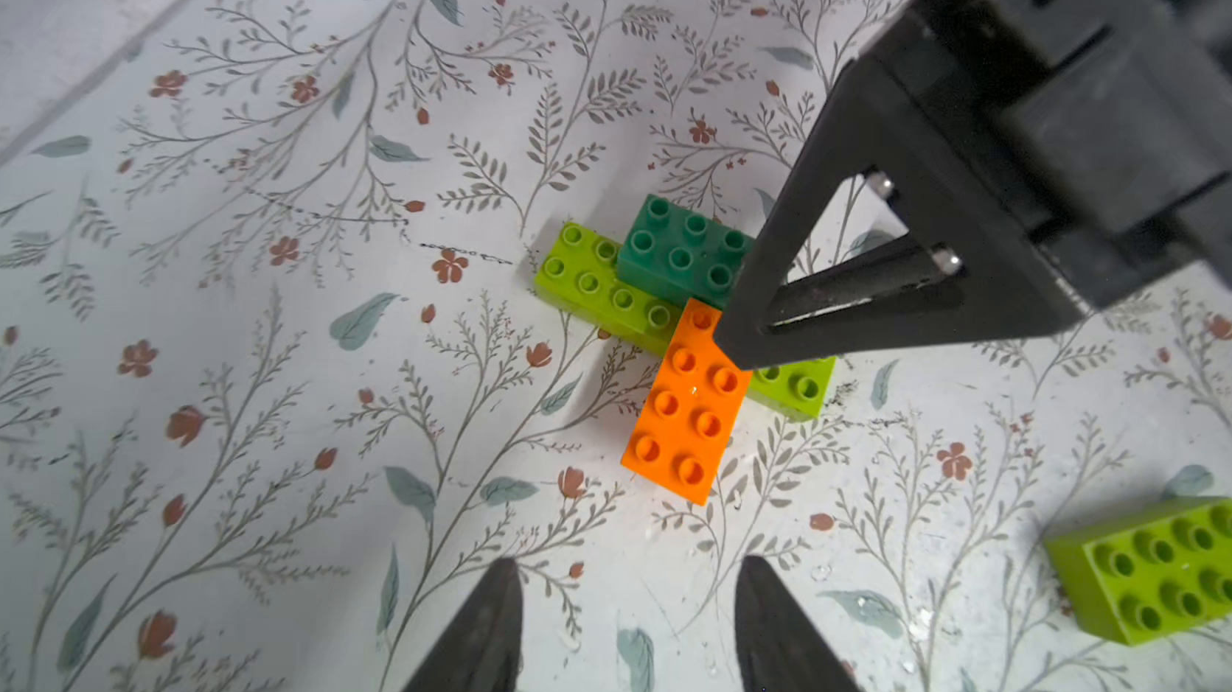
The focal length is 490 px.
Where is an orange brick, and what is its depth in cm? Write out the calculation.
Position in the image: (697, 393)
Edges: (653, 384), (736, 417)
Apparent size = sqrt((736 - 653)^2 + (417 - 384)^2) = 89 px
True size: about 3.2 cm
Distance = focal length * true size / apparent size = 490 * 3.2 / 89 = 17.6 cm
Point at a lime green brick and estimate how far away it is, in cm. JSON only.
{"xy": [1159, 571], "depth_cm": 17.6}
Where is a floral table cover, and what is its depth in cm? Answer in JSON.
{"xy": [284, 405], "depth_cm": 21.7}
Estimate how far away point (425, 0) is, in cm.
29.0
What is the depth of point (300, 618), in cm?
19.2
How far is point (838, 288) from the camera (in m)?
0.14
